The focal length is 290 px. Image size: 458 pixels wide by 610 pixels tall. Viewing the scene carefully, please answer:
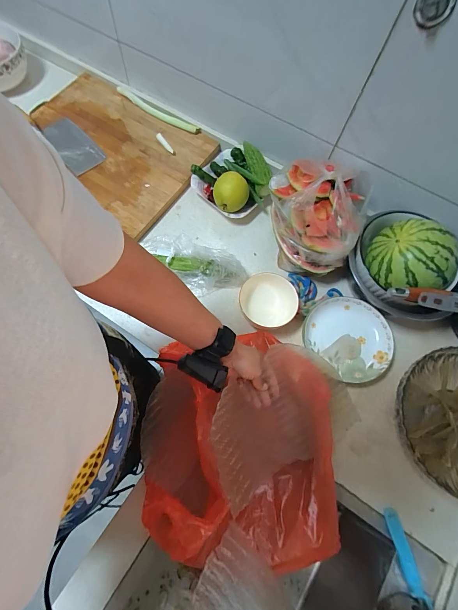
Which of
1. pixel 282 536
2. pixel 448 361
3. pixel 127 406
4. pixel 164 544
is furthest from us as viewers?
pixel 448 361

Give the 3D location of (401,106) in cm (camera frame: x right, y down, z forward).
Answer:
(31.3, -36.4, 55.7)

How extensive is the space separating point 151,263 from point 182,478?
1.320 feet

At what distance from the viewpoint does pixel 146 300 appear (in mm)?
352

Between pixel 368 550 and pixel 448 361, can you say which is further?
pixel 368 550

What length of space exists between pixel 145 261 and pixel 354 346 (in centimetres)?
46.9

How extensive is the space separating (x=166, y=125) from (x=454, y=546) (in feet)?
3.560

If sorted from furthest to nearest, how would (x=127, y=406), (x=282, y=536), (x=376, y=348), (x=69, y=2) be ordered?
(x=69, y=2) > (x=376, y=348) > (x=282, y=536) > (x=127, y=406)

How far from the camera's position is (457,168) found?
592 millimetres

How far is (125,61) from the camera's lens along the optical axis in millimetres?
741

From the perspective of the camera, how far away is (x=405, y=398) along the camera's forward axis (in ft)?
1.769

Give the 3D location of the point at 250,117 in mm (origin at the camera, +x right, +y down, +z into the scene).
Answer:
(51, -470, 740)

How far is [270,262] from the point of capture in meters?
0.694

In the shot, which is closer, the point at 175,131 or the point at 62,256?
the point at 62,256

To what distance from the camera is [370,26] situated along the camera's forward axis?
23.23 inches

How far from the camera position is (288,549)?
18.52 inches

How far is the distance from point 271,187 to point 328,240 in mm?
158

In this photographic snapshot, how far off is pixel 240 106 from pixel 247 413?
694 millimetres

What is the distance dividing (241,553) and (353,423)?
34.1 centimetres

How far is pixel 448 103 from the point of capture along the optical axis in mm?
529

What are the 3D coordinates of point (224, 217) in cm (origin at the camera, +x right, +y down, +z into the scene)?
(-1.3, -21.8, 73.1)

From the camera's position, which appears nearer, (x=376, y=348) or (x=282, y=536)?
(x=282, y=536)

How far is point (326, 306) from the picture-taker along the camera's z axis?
0.635m
